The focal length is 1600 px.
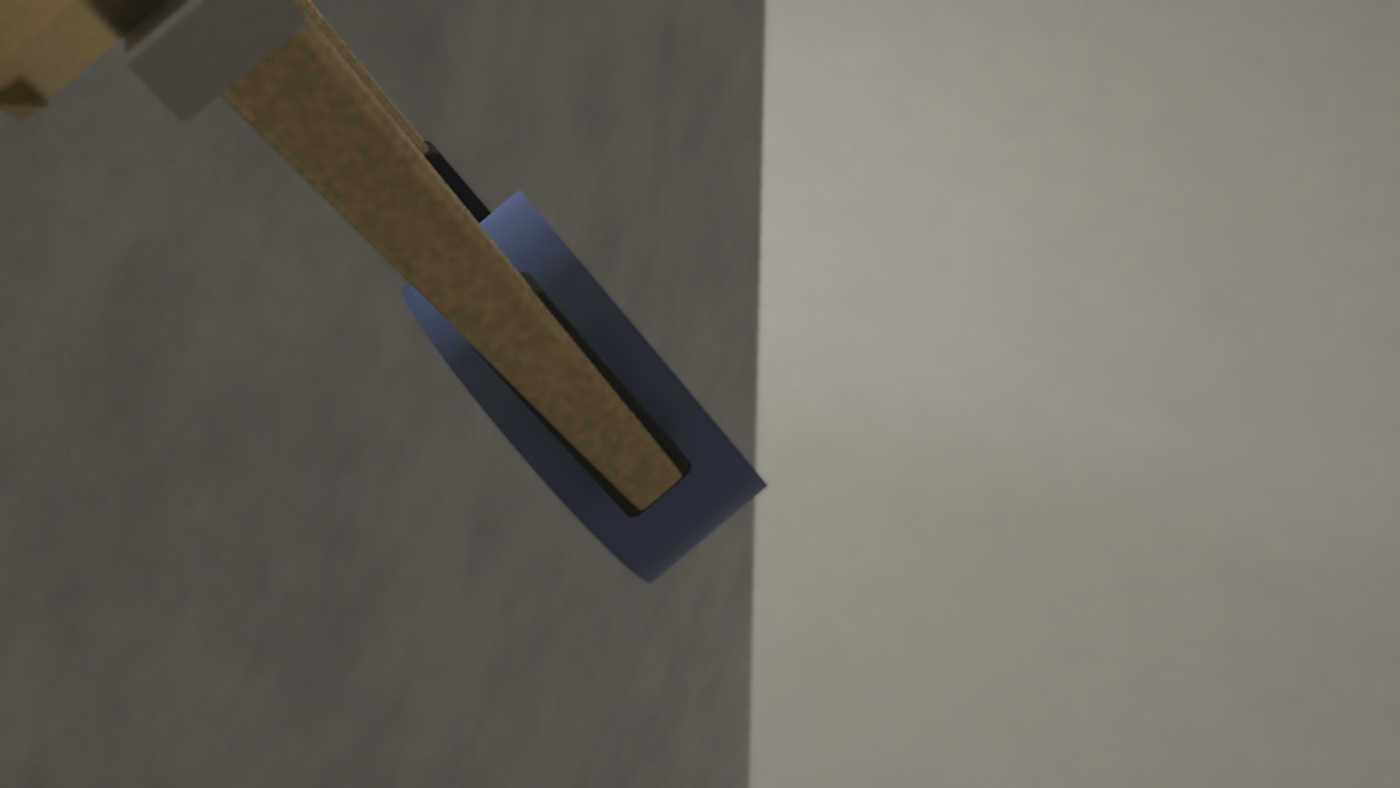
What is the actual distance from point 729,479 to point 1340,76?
2.147 meters

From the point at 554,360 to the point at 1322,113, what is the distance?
2.086 meters

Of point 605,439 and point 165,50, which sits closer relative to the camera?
point 165,50

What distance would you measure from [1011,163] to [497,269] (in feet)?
6.167

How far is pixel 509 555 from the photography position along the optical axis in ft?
2.054

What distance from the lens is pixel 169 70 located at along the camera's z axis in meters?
0.109

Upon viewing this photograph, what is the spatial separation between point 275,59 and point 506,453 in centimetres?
46.9

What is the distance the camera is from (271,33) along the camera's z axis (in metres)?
0.110

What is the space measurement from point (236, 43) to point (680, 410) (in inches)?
3.20

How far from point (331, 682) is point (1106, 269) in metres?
1.435

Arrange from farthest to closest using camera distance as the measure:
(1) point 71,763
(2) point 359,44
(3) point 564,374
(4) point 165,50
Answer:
(2) point 359,44, (1) point 71,763, (3) point 564,374, (4) point 165,50

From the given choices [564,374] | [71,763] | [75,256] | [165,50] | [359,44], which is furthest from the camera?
[359,44]

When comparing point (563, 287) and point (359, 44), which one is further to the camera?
point (359, 44)

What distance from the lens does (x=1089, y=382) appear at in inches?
65.44

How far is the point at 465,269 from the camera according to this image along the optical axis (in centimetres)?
15.0

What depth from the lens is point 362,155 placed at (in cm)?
14.1

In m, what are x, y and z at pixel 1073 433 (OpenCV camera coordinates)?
(0.374, 0.040, 1.604)

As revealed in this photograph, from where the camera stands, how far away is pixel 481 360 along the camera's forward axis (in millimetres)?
180

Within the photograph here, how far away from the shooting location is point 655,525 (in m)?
0.187

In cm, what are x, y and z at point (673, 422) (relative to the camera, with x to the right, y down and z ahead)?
(-0.3, 0.3, 18.1)

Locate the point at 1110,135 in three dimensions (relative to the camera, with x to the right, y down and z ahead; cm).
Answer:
(51.6, -32.5, 201.3)

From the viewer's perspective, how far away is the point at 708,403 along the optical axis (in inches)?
32.54

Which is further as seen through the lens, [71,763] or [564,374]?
[71,763]
